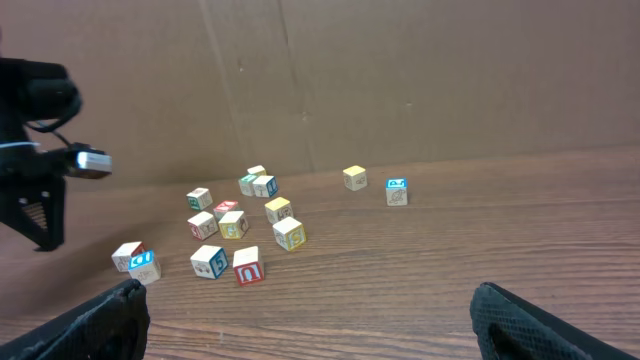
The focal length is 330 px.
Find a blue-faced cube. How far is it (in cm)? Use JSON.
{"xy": [396, 184], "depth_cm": 47.9}
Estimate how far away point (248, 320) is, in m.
0.34
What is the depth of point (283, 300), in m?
0.35
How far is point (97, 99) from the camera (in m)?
0.70
